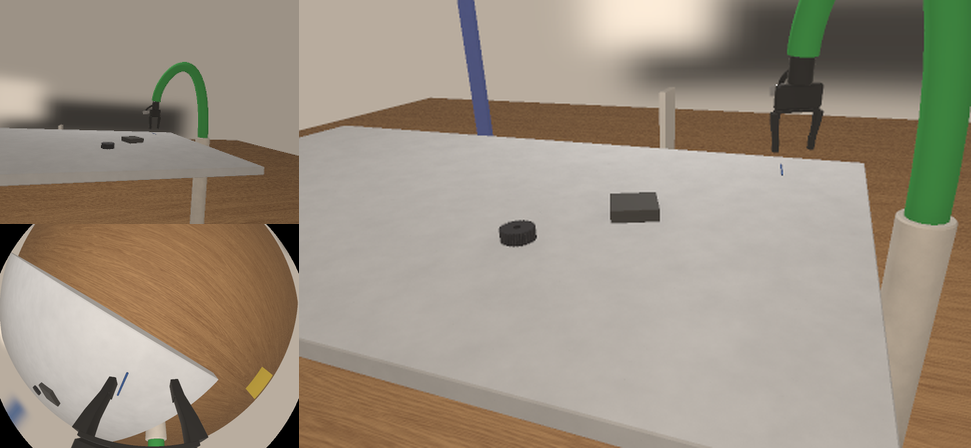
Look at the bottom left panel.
- Tell me if the spot at <158, 236> is farther away than the spot at <74, 392>. (Y/N)
- Y
- Q: distance between the box at <50, 392> and the spot at <214, 259>? Tell me briefly.
- Estimated: 147.6 centimetres.
- Tell which is farther away: the box at <50, 392> or the spot at <124, 339>. Tell me briefly.
- The box at <50, 392>, it's more distant.
- Identify the one closer to the camera: the spot at <140, 329> or the spot at <214, 259>. Tell me briefly.
- The spot at <140, 329> is in front.
- Find the depth of the spot at <142, 262>. Tell me briefly.
- Roughly 70.1 centimetres from the viewpoint.
- How far off is the spot at <152, 231> from whoever took this picture? Tell me briefly.
- Approximately 58.8 centimetres.
